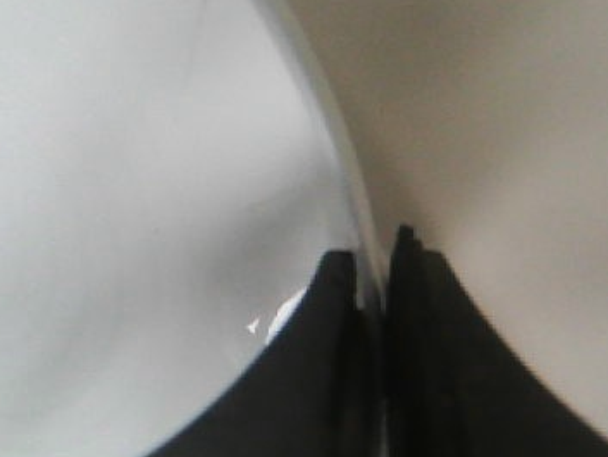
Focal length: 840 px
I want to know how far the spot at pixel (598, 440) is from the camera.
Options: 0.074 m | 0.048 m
0.074 m
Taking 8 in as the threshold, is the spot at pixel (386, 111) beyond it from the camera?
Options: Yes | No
Yes
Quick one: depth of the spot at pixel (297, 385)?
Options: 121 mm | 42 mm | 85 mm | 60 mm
85 mm
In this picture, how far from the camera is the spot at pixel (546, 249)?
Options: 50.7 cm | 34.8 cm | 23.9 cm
23.9 cm
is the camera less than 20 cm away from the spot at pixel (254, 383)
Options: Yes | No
Yes
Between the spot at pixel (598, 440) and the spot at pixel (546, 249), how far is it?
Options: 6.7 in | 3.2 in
6.7 in
